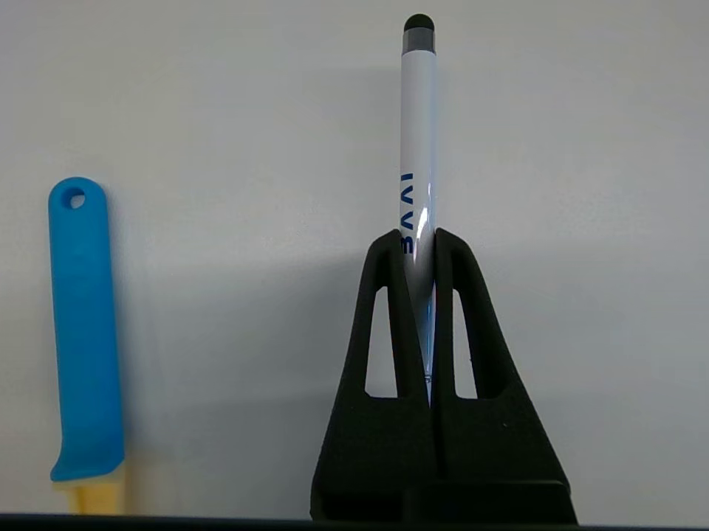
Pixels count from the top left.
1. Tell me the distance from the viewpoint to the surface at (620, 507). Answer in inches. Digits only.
8.7
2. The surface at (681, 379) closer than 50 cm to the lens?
yep
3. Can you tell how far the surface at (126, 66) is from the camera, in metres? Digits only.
0.204
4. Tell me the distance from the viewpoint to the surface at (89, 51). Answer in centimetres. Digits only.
20.3
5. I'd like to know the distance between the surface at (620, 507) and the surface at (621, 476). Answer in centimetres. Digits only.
1.5
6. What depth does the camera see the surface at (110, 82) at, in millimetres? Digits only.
203
